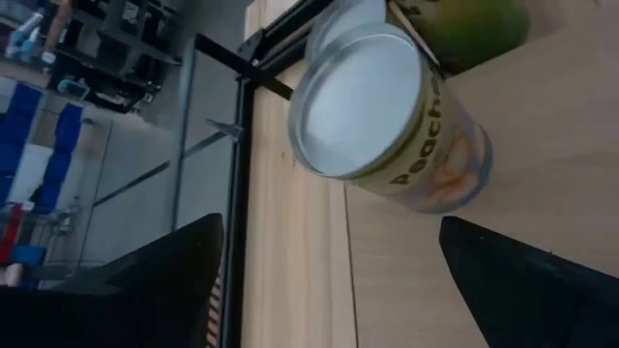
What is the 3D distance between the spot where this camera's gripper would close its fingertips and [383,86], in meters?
0.057

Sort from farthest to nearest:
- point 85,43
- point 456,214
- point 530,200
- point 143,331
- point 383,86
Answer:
1. point 85,43
2. point 456,214
3. point 530,200
4. point 383,86
5. point 143,331

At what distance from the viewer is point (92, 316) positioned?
0.048 metres

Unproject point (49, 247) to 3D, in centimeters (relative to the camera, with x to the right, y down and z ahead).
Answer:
(-293.3, 79.0, 346.6)

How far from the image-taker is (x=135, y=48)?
3293mm

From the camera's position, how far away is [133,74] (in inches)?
138.47

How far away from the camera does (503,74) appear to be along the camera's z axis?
181 mm

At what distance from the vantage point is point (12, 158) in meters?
3.346

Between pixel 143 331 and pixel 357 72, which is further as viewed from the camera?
pixel 357 72

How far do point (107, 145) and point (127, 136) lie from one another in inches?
22.78

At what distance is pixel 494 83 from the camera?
0.183 meters

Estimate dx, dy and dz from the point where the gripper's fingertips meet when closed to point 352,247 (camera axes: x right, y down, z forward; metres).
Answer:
(0.019, 0.032, 0.116)

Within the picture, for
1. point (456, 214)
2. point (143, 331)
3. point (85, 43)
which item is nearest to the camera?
point (143, 331)

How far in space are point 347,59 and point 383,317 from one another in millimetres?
156

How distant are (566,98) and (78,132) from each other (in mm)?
4833

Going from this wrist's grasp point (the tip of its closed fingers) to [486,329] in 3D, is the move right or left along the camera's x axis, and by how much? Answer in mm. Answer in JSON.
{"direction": "right", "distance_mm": 38}

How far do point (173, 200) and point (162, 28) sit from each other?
16.421 ft

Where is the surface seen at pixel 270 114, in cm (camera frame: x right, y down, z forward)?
(-5.5, -8.3, 41.6)

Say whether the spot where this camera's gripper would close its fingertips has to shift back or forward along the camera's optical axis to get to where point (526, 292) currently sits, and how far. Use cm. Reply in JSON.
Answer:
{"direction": "back", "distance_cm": 3.8}

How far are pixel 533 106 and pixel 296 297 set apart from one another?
9.88 inches

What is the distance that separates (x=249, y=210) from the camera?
1.304 ft

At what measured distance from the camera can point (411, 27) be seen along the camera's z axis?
21.0 centimetres

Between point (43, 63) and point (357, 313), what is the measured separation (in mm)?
4140

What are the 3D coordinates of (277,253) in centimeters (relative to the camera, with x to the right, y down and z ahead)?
(-3.8, 8.4, 34.3)

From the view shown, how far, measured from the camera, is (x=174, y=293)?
0.239 feet

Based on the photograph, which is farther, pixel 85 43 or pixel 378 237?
pixel 85 43
